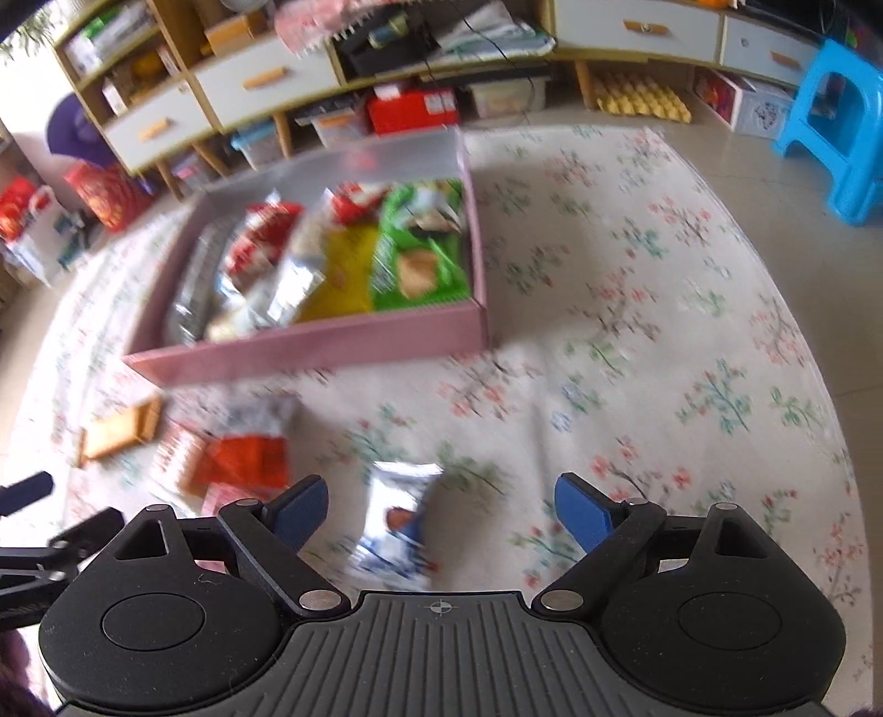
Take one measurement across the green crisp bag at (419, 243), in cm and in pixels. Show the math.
True span: about 5.1 cm
Opposite edges: (376, 247), (462, 241)
Span in the image = sqrt((462 - 376)^2 + (247 - 241)^2) = 86 px
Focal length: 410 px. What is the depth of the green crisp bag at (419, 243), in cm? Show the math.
Depth = focal length * true span / span in the image = 410 * 5.1 / 86 = 24.3 cm
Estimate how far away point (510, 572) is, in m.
0.18
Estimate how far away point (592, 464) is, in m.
0.20
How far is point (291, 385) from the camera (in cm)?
24.8
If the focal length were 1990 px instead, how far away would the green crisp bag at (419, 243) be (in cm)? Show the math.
Depth = focal length * true span / span in the image = 1990 * 5.1 / 86 = 118.0 cm
